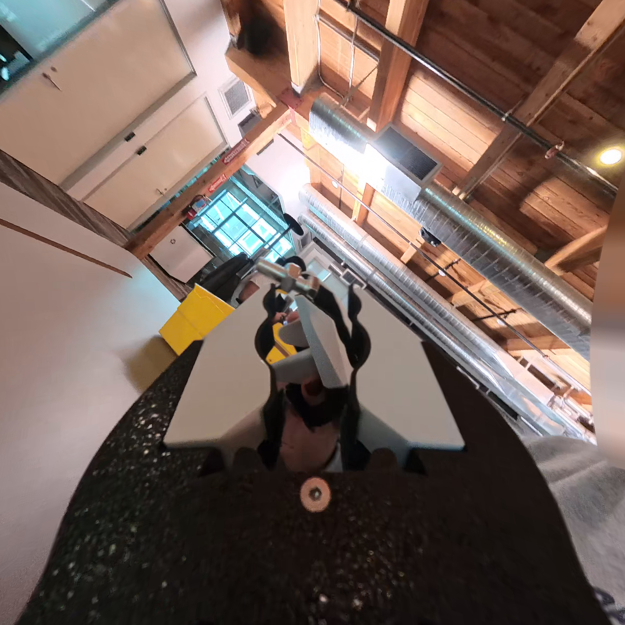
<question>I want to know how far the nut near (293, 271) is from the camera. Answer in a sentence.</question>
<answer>I'd estimate 0.15 m.</answer>
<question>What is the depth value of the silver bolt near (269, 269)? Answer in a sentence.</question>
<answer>I'd estimate 0.15 m.</answer>
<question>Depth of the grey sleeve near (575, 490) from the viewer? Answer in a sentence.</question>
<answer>The grey sleeve near (575, 490) sits about 0.22 m away.</answer>
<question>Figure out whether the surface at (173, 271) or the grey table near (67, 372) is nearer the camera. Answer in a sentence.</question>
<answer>The grey table near (67, 372) is the nearer one.</answer>
